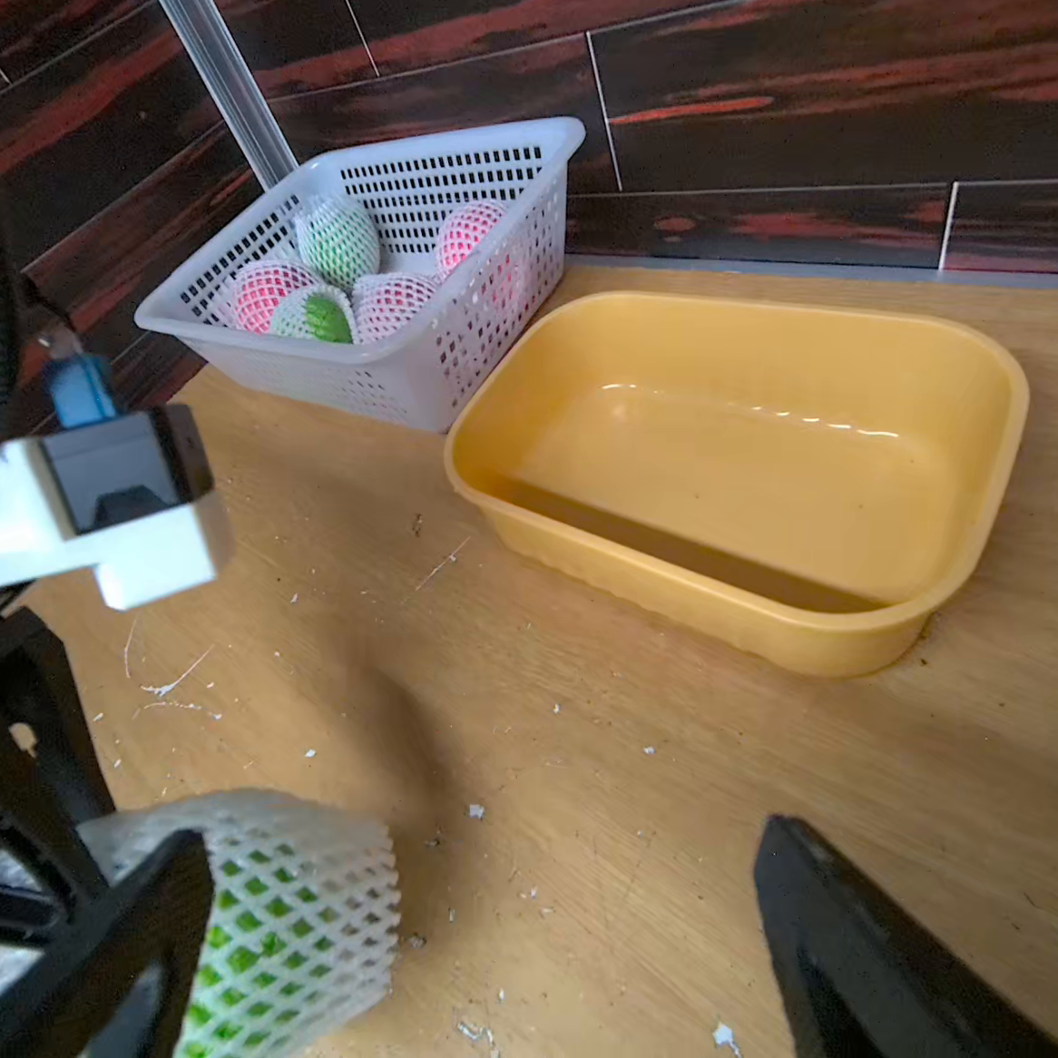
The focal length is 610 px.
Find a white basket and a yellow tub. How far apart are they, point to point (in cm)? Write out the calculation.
White basket: pixel (405, 379), depth ≈ 38.8 cm
Yellow tub: pixel (756, 462), depth ≈ 33.4 cm
Gap across the image ≈ 20.6 cm
Depth gap = 38.8 - 33.4 = 5.4 cm
Straight-line distance = sqrt(gap across the image^2 + depth gap^2) = sqrt(20.6^2 + 5.4^2) = 21.3 cm
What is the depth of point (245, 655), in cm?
39.3
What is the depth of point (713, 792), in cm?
25.0
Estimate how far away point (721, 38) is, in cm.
38.0
